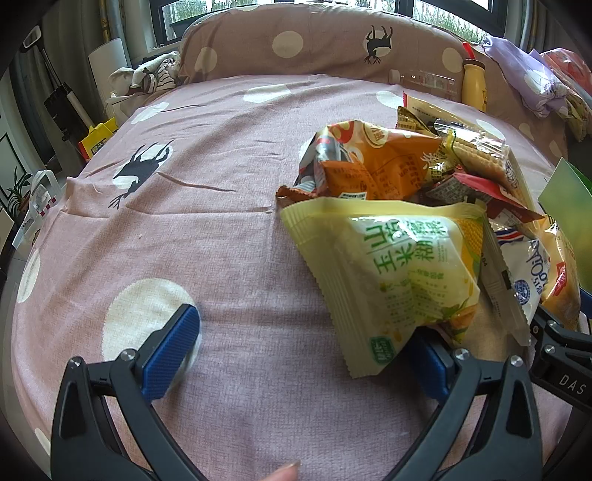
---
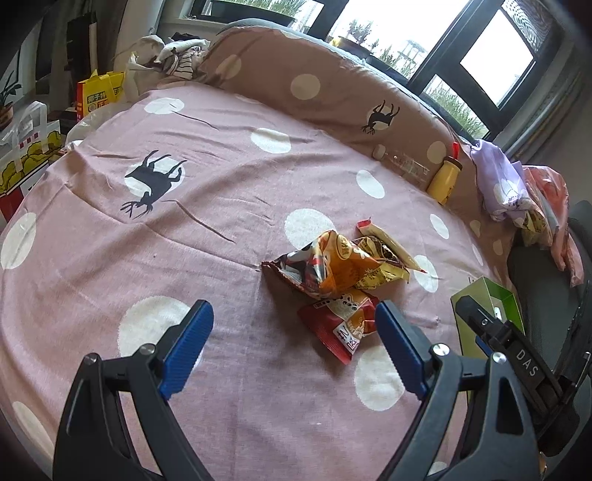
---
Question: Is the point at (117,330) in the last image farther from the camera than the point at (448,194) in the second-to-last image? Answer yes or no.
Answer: Yes.

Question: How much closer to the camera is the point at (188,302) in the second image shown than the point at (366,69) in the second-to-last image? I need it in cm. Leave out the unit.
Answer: 21.3

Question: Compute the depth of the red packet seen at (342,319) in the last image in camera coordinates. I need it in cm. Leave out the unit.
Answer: 18.9

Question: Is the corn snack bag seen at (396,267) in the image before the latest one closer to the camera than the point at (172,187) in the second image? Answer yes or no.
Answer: Yes.

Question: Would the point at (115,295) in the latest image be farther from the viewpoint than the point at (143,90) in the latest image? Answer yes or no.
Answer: No.

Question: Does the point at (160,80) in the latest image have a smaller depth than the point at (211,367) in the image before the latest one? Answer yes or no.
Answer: No.

